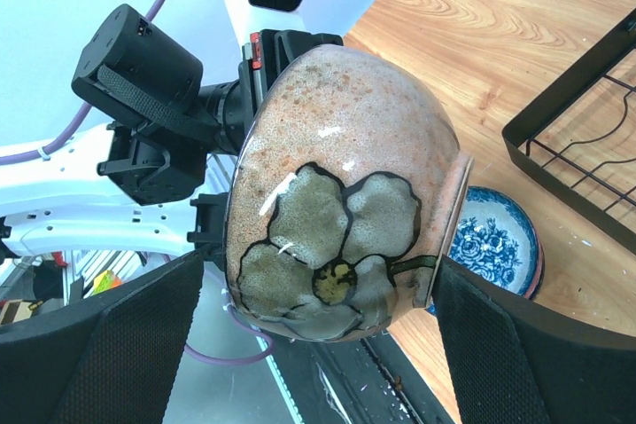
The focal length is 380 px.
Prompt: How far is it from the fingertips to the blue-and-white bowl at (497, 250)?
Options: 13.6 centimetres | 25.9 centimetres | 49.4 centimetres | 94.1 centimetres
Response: 25.9 centimetres

